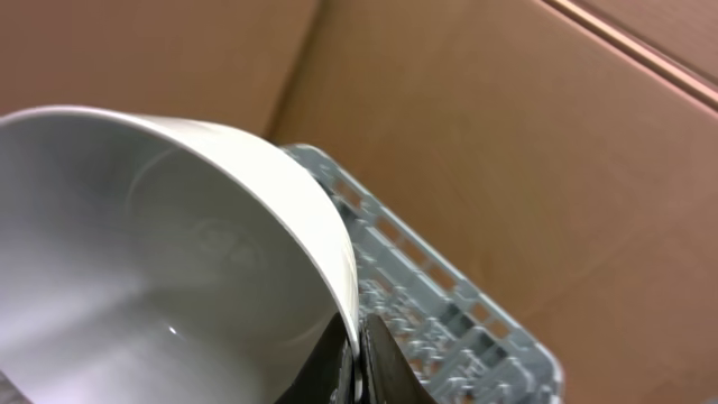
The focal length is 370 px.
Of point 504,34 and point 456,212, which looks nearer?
point 504,34

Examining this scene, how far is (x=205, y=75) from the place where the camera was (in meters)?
0.503

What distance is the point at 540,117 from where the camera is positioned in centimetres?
46.1

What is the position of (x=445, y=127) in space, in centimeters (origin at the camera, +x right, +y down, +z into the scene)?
(13.0, -10.5, 52.4)

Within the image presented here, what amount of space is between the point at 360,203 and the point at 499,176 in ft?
0.655

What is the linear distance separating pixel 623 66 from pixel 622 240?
0.694 ft

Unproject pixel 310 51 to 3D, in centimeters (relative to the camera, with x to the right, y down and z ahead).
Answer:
(-7.5, -24.6, 59.9)

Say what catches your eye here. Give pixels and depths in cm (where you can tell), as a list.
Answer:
- rack (450, 303): 49.7 cm
- bowl (168, 258)

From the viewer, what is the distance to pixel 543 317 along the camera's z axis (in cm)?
53.4

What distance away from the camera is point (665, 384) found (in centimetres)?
48.1

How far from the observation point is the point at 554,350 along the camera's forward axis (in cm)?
54.0

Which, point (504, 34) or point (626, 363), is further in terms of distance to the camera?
point (626, 363)

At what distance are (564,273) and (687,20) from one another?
12.55 inches

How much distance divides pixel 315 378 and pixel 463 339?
46.7cm

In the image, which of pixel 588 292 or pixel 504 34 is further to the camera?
pixel 588 292

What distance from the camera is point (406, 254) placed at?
20.47 inches

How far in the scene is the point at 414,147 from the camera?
55.6 cm

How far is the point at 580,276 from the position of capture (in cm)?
49.5
